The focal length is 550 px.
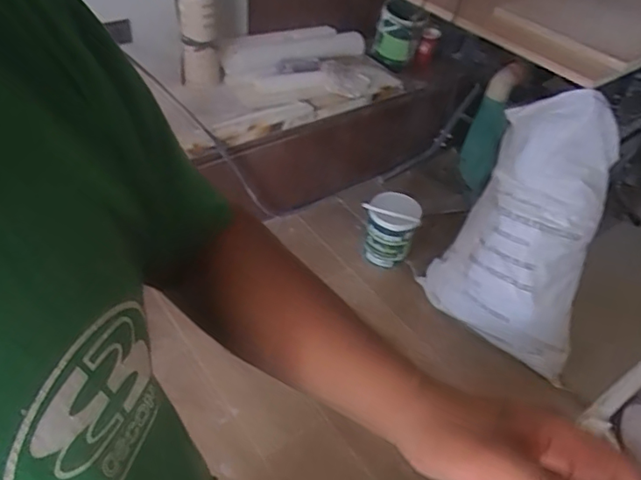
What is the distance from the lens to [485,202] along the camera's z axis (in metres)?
1.649

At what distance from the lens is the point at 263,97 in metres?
1.799

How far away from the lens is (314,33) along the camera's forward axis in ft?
6.715

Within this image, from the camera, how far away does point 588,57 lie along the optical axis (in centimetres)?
122.4

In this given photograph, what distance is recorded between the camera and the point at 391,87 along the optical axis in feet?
6.542

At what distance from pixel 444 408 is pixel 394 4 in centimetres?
190.6

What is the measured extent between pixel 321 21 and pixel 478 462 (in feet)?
6.955

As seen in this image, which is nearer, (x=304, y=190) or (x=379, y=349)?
(x=379, y=349)

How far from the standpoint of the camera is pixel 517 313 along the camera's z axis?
5.071ft

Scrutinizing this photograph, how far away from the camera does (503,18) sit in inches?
53.33

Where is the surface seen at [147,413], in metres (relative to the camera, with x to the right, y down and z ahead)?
(-0.083, 0.083, 0.263)

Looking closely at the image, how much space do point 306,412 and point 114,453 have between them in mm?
1241

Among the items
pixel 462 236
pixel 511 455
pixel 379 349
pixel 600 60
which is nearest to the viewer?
pixel 511 455

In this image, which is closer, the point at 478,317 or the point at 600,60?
the point at 600,60

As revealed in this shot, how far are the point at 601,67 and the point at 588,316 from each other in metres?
1.007

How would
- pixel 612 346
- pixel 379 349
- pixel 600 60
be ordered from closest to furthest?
pixel 379 349 < pixel 600 60 < pixel 612 346

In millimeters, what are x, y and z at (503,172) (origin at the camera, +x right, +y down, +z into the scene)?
(517, -191, 1551)

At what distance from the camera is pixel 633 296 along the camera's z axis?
182.5 cm

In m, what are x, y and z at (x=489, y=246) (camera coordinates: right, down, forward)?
(0.482, 0.019, 1.565)

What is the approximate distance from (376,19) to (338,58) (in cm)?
22.1

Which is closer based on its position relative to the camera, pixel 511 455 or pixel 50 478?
pixel 50 478

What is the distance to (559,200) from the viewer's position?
1.477 metres

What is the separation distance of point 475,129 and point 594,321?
81.0 cm
